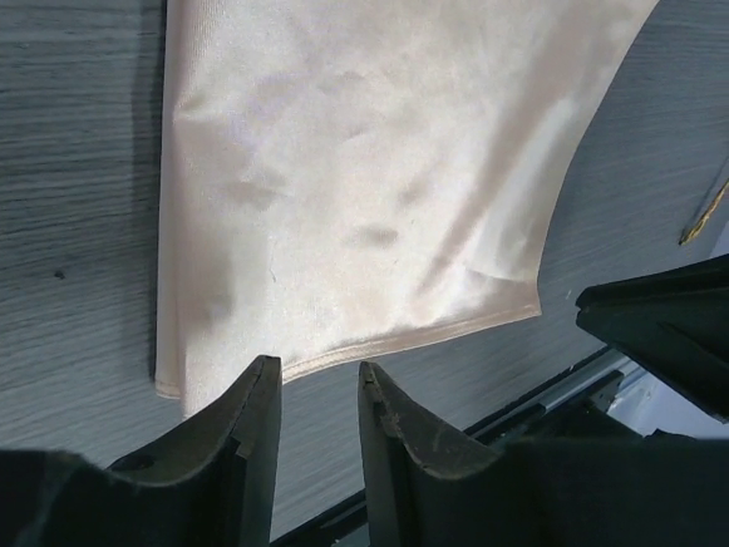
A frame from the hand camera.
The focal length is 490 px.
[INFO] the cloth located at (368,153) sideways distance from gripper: Right 20 millimeters
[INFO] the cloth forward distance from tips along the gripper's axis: 93 millimeters
